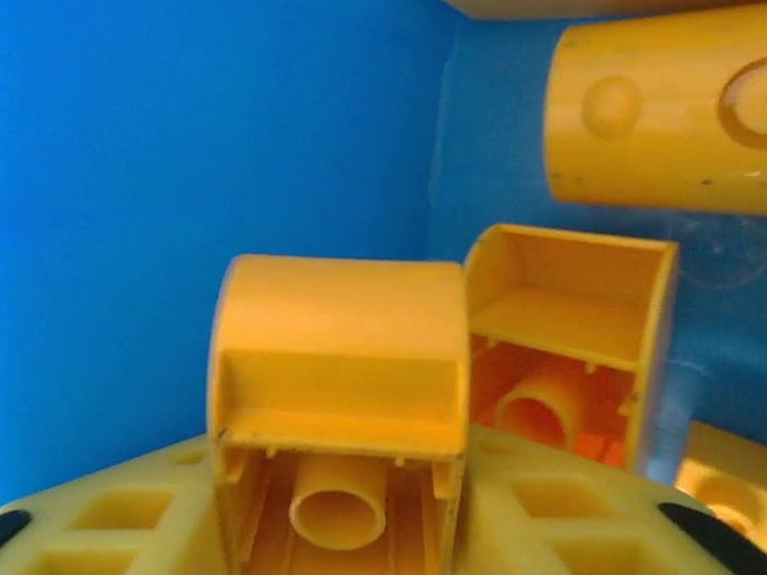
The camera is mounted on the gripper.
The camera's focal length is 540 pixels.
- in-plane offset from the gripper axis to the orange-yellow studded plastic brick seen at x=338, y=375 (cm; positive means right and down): (-0.1, -3.2)
